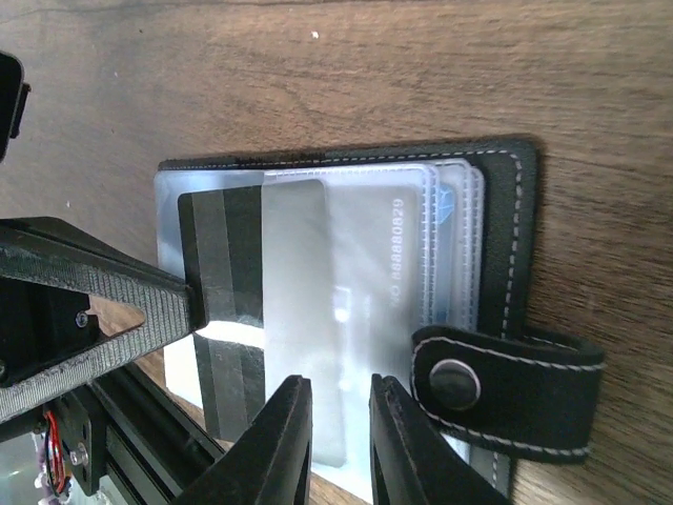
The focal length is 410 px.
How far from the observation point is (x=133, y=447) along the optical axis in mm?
248

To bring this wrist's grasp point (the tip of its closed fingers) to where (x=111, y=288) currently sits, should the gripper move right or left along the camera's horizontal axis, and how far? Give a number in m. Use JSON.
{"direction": "left", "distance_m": 0.073}

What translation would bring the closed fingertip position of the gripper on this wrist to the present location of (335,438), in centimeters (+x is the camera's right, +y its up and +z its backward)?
(-0.1, -2.0, -2.4)

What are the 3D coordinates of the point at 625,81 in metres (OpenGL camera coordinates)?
(0.055, 0.032, -0.077)

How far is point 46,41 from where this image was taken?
10.30 inches

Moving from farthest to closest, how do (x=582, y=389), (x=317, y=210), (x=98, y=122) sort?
(x=98, y=122)
(x=317, y=210)
(x=582, y=389)

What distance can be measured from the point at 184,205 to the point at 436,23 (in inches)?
3.97

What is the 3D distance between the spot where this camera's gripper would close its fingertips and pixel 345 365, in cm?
2.0

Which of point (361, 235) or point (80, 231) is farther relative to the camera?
point (80, 231)

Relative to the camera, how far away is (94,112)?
0.747 ft

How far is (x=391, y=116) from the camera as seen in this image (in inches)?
4.32

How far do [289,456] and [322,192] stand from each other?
0.067m

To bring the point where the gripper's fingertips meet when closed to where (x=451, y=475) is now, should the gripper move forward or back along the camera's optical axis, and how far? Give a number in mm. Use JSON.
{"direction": "back", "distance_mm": 40}

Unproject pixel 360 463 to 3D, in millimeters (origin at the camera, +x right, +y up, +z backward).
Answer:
(7, -59, -115)

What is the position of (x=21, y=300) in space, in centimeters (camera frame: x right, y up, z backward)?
(-10.6, -1.6, -13.7)

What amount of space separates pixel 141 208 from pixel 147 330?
0.303ft

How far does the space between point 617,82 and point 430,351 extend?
0.208 ft

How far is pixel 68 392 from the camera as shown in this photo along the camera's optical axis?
0.278 metres

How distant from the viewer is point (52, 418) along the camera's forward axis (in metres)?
0.304

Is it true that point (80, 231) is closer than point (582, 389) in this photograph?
No

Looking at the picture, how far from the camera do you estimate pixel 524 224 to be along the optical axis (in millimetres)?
87

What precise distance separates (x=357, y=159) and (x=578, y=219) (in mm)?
56

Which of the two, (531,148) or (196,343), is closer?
(531,148)

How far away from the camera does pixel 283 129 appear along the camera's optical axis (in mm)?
136

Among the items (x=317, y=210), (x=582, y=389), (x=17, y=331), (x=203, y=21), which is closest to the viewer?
(x=582, y=389)

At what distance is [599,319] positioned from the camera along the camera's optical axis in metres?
0.084

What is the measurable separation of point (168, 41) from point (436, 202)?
0.146 metres
